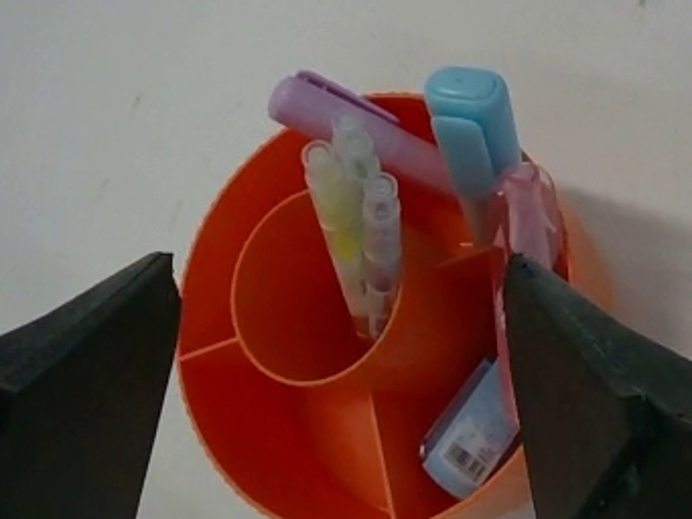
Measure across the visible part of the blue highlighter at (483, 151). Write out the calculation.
Actual span ~ 2.1 cm
Opposite edges: (445, 161), (517, 143)
Span in pixels = sqrt((517 - 445)**2 + (161 - 143)**2) = 74 px
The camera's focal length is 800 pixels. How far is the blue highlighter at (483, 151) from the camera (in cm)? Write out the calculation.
Depth = focal length * actual span / span in pixels = 800 * 2.1 / 74 = 22.7 cm
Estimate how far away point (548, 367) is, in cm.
10.9
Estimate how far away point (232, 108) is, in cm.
44.8
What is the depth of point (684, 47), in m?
0.337
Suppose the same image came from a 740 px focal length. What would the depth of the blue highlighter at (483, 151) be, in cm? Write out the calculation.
Depth = focal length * actual span / span in pixels = 740 * 2.1 / 74 = 21.0 cm
